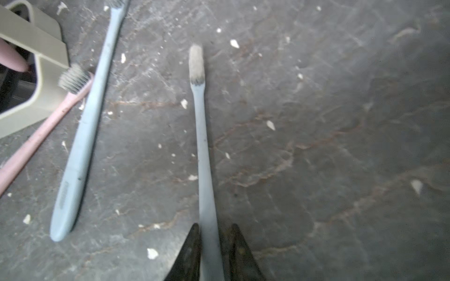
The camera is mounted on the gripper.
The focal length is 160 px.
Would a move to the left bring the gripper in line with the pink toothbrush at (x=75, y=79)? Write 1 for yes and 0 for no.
1
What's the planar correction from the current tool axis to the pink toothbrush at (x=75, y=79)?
Left: 10.1 cm / up: 7.4 cm.
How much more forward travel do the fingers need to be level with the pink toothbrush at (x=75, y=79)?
5.5 cm.
